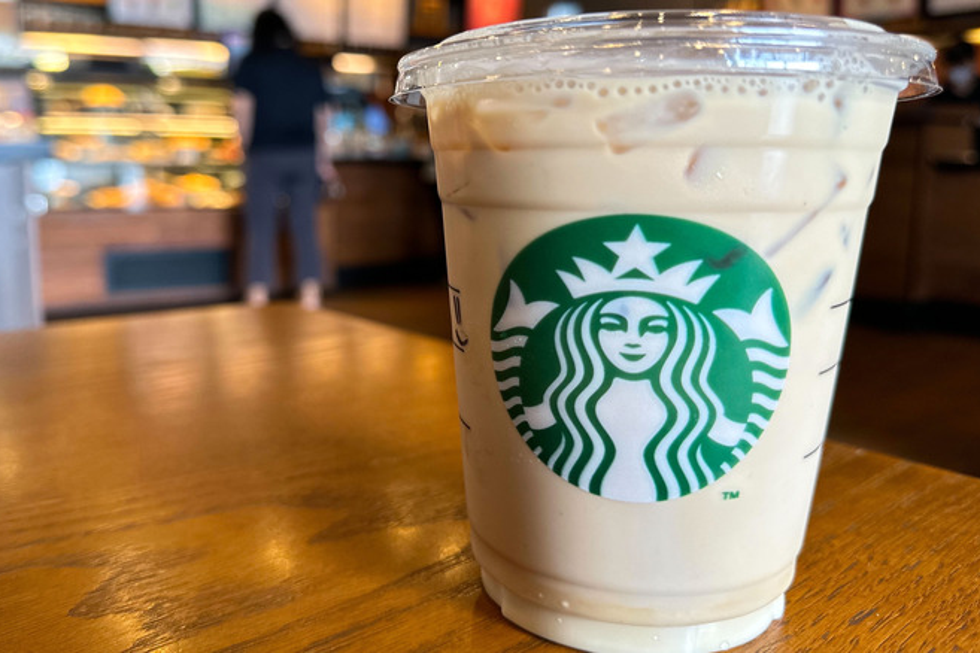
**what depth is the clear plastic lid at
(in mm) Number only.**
236

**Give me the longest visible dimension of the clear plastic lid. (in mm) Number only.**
101

